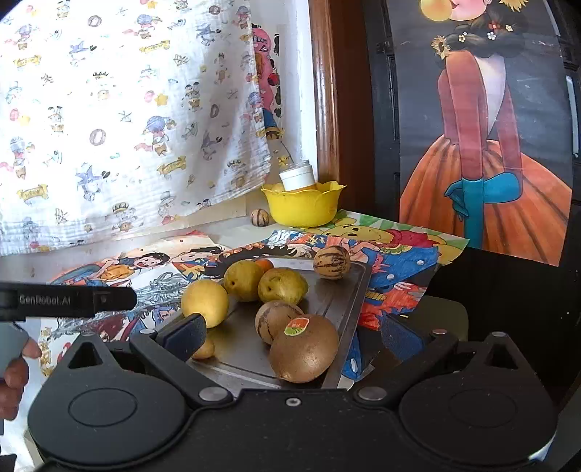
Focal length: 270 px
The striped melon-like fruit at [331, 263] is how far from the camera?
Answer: I'd estimate 36.9 cm.
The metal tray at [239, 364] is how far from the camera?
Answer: I'd estimate 23.5 cm.
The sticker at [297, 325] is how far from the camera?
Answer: I'd estimate 20.5 cm.
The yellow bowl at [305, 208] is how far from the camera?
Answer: I'd estimate 62.8 cm.
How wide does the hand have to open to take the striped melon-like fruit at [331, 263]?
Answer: It's about 5.2 cm across.
